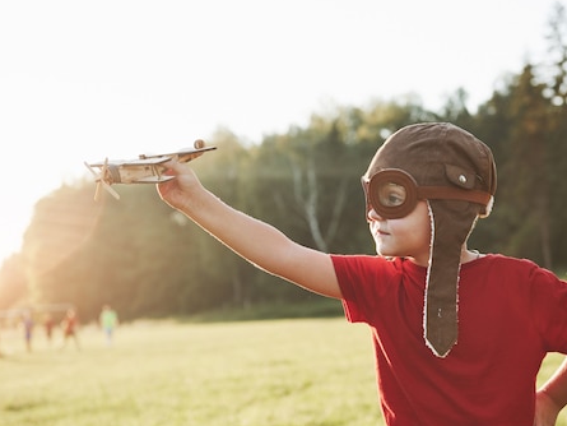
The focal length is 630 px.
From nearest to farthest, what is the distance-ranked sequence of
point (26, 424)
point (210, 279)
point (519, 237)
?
1. point (26, 424)
2. point (519, 237)
3. point (210, 279)

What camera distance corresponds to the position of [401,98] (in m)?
78.3

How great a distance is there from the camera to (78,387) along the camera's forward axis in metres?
15.3

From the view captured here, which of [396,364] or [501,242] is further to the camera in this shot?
[501,242]

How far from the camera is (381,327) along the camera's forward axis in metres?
2.63

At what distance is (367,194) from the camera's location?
99.8 inches

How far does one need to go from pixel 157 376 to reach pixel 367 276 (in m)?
14.2

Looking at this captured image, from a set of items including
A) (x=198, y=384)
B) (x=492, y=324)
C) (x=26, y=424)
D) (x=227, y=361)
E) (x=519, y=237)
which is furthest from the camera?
(x=519, y=237)

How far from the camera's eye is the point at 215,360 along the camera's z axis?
1914cm

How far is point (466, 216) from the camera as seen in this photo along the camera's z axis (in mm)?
2433

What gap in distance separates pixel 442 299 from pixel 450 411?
467mm

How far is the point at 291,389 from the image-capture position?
11.5 metres

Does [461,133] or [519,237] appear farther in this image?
[519,237]

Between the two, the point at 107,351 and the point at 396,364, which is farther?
the point at 107,351

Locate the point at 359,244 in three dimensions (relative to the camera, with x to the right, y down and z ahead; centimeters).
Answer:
(763, 311, 6220)

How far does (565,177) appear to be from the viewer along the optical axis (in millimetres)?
52065

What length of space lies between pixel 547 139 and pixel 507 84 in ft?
74.6

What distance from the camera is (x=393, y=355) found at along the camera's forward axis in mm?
2590

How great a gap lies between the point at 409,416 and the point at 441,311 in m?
0.52

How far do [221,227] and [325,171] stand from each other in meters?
61.6

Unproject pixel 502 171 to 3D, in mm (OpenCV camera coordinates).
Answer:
(20334, -3847, 57082)

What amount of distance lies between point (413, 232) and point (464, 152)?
374 mm

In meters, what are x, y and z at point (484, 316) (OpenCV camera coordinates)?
(0.79, 0.41, 2.41)
